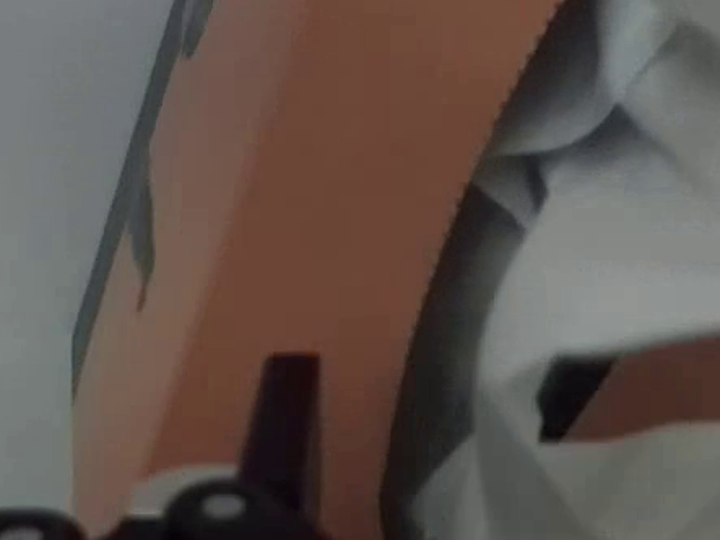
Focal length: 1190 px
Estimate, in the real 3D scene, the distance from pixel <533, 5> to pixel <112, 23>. 14.9 centimeters
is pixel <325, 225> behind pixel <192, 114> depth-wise no
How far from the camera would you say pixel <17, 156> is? 31.8 centimeters
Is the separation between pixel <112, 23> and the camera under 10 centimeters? no
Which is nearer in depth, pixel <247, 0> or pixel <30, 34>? pixel <247, 0>
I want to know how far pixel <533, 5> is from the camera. 19.0 centimeters
